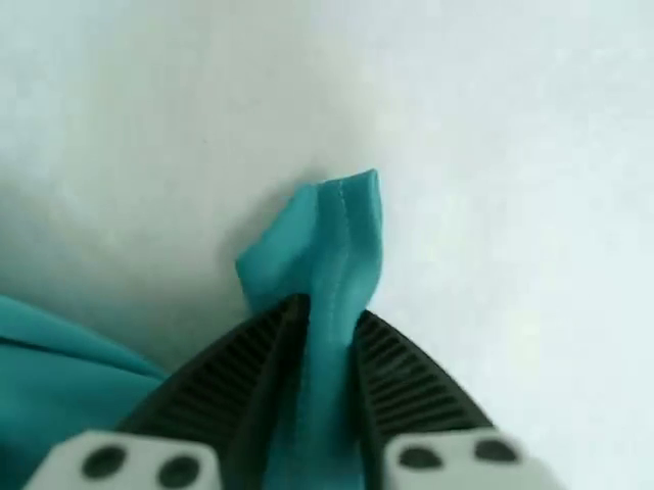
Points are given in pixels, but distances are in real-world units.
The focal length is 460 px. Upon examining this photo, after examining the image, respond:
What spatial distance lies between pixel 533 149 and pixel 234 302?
0.318 feet

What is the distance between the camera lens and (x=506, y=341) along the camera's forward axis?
0.14 meters

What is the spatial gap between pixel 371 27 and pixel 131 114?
2.78 inches

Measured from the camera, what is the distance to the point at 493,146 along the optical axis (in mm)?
132

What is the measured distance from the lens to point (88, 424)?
118 mm

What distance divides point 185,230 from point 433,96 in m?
0.08

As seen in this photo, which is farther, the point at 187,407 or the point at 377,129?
the point at 377,129

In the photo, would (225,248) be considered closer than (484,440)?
No

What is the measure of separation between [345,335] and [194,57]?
8.5 cm

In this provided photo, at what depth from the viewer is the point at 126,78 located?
127 millimetres

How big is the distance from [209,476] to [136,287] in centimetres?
7.8

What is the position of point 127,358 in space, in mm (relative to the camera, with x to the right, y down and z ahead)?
(-54, 29, 118)

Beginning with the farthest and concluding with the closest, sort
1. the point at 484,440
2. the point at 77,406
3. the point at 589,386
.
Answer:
the point at 589,386, the point at 77,406, the point at 484,440

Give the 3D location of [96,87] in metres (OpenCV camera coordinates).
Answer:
(-0.066, -0.043, 0.127)

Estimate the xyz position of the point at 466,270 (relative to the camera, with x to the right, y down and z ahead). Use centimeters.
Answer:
(3.8, 0.7, 13.6)

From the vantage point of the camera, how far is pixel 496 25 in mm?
128

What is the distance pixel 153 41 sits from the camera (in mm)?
126

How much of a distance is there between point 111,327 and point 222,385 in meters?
0.06

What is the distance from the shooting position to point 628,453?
0.14 m

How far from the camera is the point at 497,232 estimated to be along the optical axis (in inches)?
5.30

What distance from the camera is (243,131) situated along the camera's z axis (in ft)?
0.42

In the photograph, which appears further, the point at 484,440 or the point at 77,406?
the point at 77,406

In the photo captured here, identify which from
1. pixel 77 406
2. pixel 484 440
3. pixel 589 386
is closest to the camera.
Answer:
pixel 484 440
